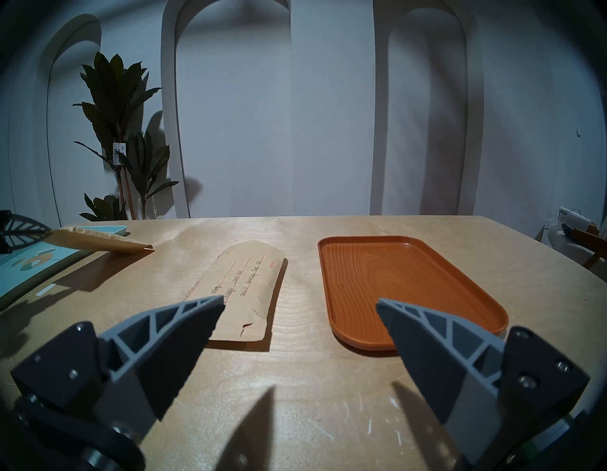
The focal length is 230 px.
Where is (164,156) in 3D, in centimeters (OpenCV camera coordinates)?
(-79.1, -45.5, 126.6)

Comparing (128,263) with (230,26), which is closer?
(128,263)

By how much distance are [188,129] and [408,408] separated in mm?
1812

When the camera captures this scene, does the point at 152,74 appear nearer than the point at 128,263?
No

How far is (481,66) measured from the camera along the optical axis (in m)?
1.246

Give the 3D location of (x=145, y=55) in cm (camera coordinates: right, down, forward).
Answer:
(-95.4, -110.5, 116.2)

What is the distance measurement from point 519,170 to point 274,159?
6.049ft

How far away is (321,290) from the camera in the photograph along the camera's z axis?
0.862 feet

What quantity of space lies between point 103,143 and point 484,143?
2.396m

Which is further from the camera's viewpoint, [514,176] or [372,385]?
[514,176]

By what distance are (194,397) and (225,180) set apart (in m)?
1.630

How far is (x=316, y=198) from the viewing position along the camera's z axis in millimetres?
1483

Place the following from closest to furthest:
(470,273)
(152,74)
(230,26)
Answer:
(470,273) → (152,74) → (230,26)

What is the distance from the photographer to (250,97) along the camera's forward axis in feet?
4.773

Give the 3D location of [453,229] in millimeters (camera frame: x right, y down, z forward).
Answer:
(322, -11, 456)

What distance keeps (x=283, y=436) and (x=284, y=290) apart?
156 mm

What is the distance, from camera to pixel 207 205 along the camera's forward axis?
1671 millimetres

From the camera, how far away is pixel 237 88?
1.433 m

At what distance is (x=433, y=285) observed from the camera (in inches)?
10.10

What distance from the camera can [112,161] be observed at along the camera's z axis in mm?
1199

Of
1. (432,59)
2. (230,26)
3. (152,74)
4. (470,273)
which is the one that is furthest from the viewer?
(432,59)

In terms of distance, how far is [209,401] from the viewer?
0.136 meters

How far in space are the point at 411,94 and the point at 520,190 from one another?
1.125 meters
